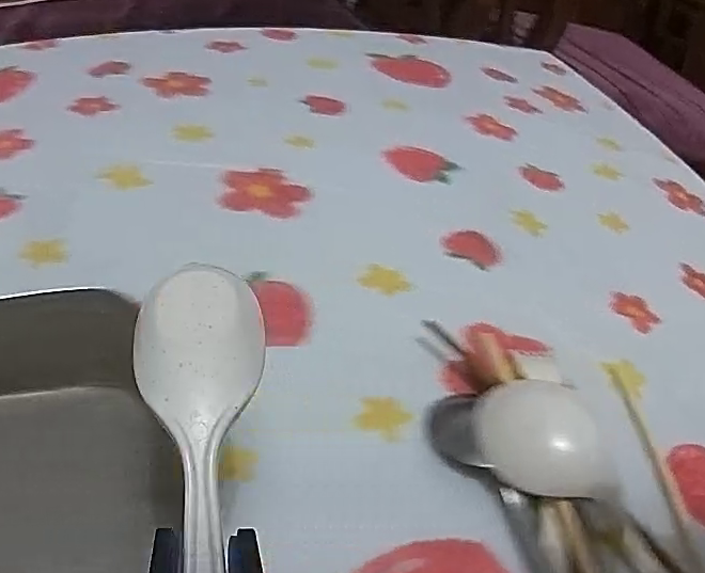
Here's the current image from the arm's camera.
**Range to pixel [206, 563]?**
110 millimeters

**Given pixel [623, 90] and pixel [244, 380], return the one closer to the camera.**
Pixel [244, 380]

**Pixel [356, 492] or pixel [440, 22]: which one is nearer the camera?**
Pixel [356, 492]

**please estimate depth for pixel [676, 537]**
265 millimeters

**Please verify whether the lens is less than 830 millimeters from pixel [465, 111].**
Yes

